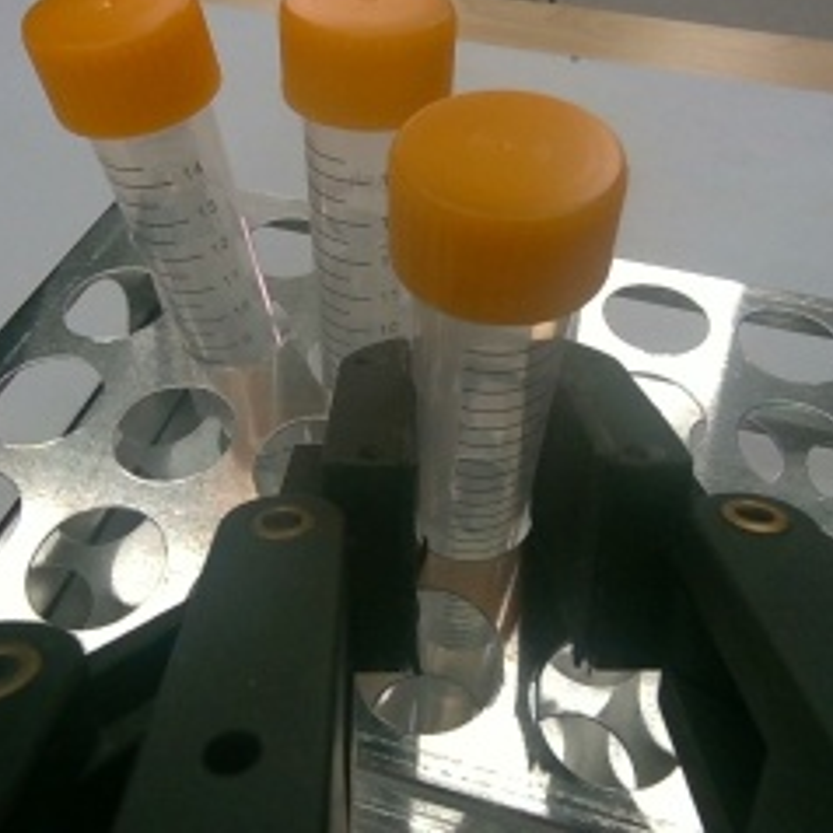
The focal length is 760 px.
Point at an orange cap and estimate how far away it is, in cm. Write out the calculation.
Pixel: (365, 40)
Endpoints: (285, 61), (453, 61)
Size in pixels = 453 − 285 = 168 px
Real size ≈ 1.9 cm
Depth = focal length × real size ÷ size in pixels = 760 × 1.9 ÷ 168 = 8.6 cm
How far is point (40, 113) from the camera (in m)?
0.312
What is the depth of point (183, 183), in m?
0.099
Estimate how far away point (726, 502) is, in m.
0.076
